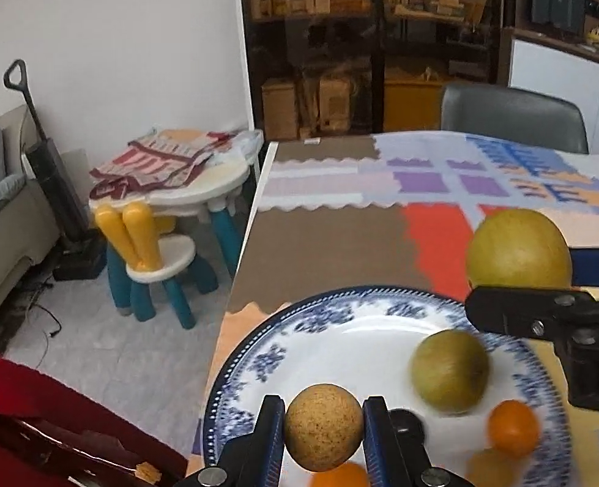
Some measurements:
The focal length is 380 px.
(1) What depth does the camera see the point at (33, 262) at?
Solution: 158.0 cm
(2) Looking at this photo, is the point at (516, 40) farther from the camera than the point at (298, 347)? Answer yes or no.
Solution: yes
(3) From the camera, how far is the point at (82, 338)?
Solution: 131.5 cm
